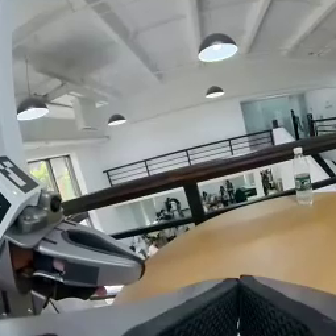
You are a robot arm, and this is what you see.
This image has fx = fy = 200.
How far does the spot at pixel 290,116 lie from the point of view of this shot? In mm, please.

Roughly 5216 millimetres from the viewpoint.

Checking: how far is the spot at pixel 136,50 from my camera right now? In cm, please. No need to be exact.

Depth: 447 centimetres.

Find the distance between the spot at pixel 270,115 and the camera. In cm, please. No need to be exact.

Close to 538 centimetres.

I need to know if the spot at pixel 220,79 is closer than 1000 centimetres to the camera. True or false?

true

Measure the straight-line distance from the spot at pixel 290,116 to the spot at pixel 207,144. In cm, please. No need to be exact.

Somewhere around 274 centimetres.

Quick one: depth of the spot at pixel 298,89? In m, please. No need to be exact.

5.02 metres from the camera.

